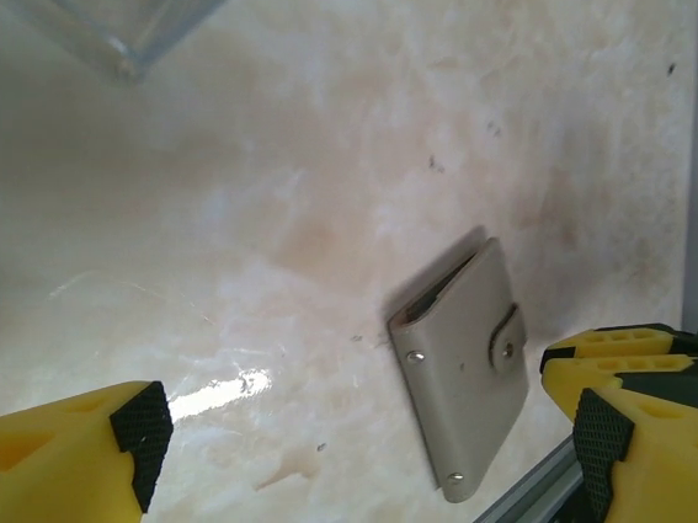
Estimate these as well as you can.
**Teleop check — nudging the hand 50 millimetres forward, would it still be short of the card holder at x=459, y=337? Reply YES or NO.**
YES

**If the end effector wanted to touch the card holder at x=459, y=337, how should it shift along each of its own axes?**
Right 3.9 centimetres, down 6.6 centimetres, forward 10.5 centimetres

